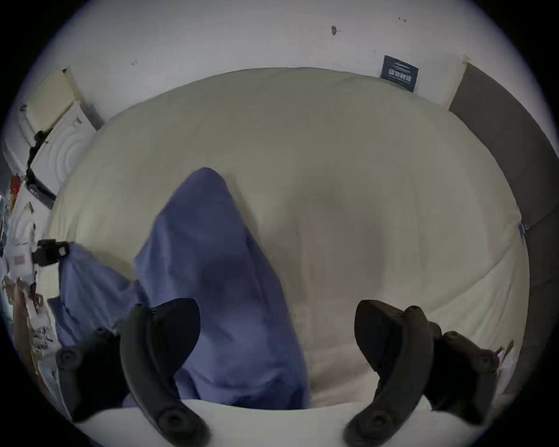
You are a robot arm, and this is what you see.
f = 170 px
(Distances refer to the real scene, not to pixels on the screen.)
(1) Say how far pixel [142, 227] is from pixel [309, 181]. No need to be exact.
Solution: Around 218 mm.
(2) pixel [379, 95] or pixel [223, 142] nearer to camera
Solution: That would be pixel [223, 142].
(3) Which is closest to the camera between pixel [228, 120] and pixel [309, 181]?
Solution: Pixel [309, 181], by the look of it.
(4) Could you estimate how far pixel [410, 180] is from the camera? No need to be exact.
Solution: Looks like 172 mm.
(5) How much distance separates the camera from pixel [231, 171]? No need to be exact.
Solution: Somewhere near 193 mm.
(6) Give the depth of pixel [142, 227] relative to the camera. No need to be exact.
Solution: Roughly 168 mm from the viewpoint.
